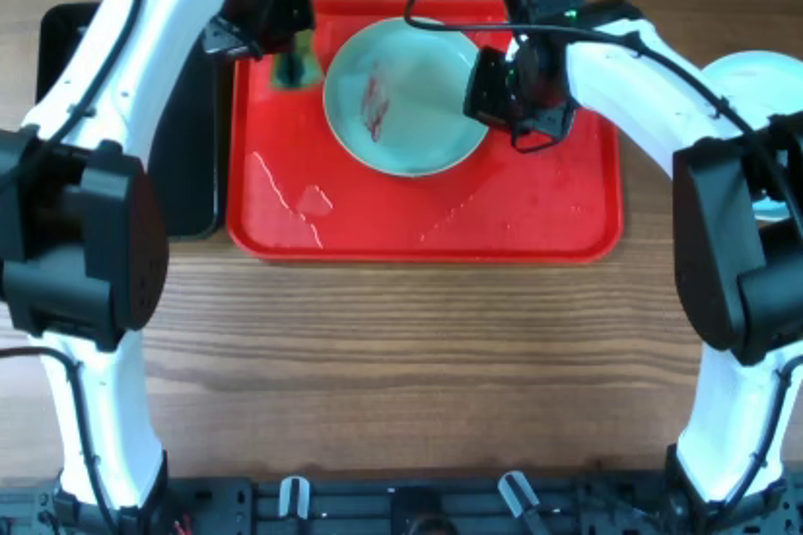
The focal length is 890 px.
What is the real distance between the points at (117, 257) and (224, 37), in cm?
32.8
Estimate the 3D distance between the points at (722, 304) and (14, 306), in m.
0.412
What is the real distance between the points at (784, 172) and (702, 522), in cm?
30.7
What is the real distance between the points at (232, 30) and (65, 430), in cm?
35.6
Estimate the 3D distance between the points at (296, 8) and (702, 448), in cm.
47.8
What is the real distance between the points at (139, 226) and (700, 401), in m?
0.411
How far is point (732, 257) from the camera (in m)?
0.497
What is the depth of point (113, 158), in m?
0.479
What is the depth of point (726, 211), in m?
0.495
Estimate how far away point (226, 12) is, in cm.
72.2
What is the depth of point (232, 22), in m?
0.742
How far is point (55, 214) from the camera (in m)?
0.535
